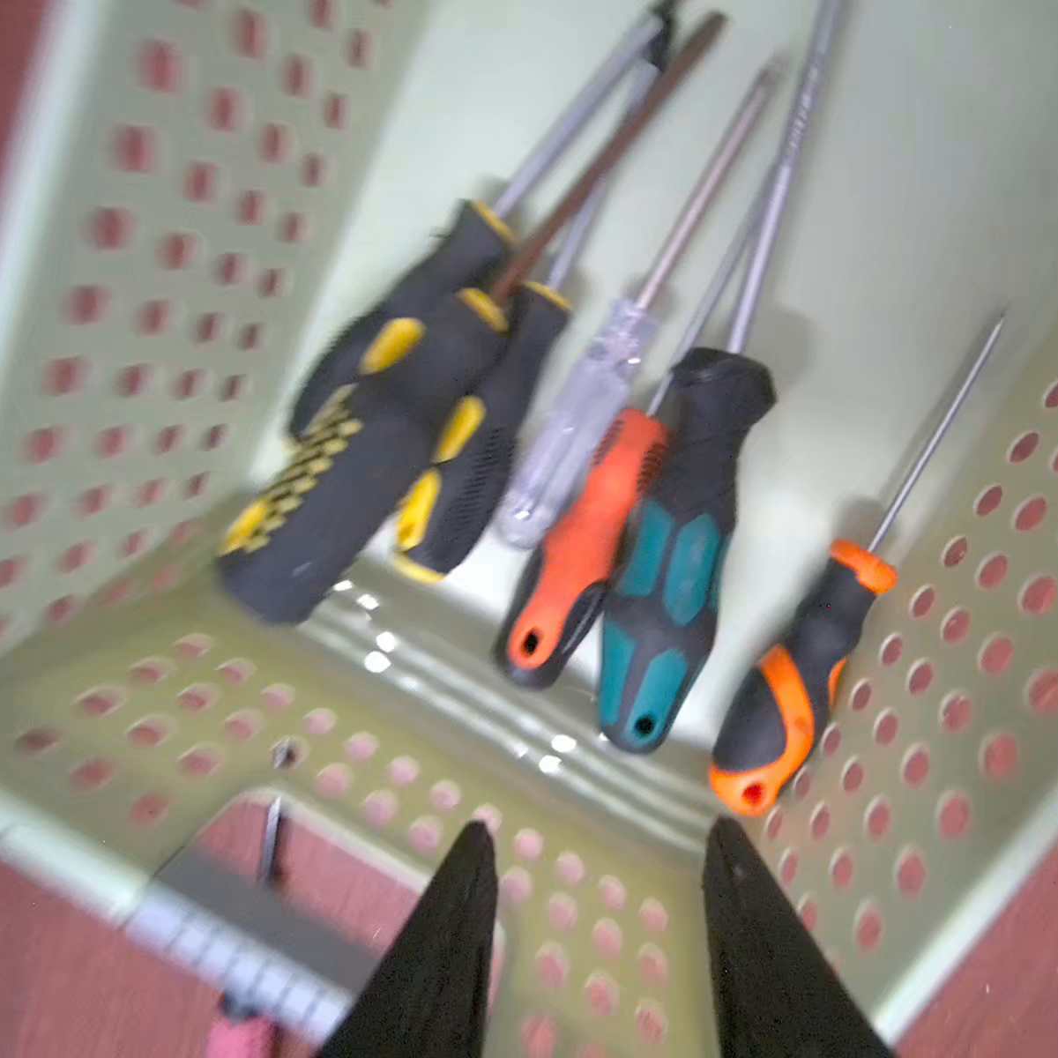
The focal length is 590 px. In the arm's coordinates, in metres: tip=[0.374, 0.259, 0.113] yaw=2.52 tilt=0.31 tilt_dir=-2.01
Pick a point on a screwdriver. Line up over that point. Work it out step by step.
Screwdriver: at (660, 607)
Where the gripper would land: (630, 678)
Offset right in the picture ≈ 0.008 m
Offset up in the picture ≈ 0.019 m
Picture right, in the arm's axes = (cos(yaw), sin(yaw)) = (cos(2.52), sin(2.52)) = (-0.813, 0.582)
Picture up, in the arm's axes = (-sin(yaw), cos(yaw)) = (-0.582, -0.813)
Move = offset right × picture right + offset up × picture up = 0.008 × (-0.813, 0.582) + 0.019 × (-0.582, -0.813) = (-0.018, -0.011) m
Target = tip + move = (0.374, 0.259) + (-0.018, -0.011) = (0.356, 0.248) m
Length of the move = √((-0.018)² + (-0.011)²) = 0.021 m
Lined up already (within 0.02 m)? 0.021 ≥ 0.02, so no
